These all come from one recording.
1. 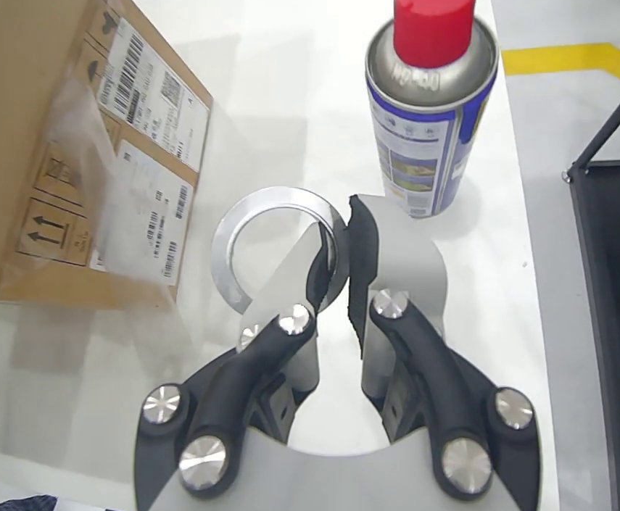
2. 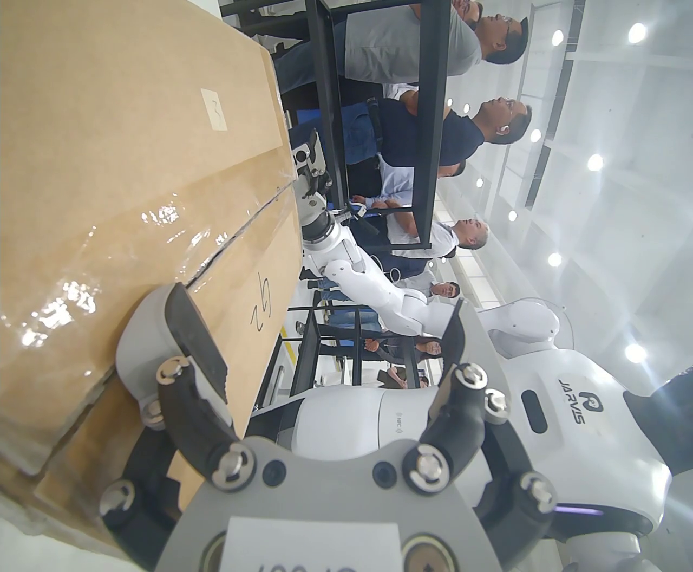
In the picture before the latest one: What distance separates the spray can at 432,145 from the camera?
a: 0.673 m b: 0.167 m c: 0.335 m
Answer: b
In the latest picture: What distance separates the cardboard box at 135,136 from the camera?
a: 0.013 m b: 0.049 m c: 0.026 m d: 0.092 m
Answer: d
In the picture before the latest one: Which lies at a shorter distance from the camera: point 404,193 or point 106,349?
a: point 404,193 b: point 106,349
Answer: a
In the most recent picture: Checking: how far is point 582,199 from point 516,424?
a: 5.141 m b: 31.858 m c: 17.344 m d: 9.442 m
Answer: a
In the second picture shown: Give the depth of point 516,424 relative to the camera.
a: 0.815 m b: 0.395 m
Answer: b
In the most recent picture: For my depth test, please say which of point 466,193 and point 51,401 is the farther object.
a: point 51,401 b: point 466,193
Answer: b
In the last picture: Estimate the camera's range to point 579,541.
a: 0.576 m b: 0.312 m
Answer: b
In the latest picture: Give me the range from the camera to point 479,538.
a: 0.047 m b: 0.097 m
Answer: a
